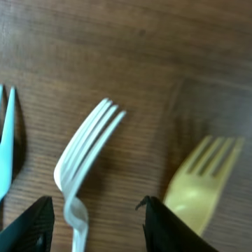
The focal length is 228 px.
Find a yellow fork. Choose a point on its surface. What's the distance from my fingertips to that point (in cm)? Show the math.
Where the fingertips would meet: at (99, 207), depth ≈ 9.5 cm
Yellow fork: at (195, 183), depth ≈ 10.6 cm
Forward = object depth - fingertip depth = 10.6 - 9.5 = 1.1 cm
Right of the fingertips ≈ 4.5 cm
Down from the fingertips ≈ -0.7 cm
Distance = √(forward² + right² + down²) = √(1.1² + 4.5² + (-0.7)²) = 4.7 cm
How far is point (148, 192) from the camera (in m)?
0.115
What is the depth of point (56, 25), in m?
0.090
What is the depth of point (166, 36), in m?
0.092
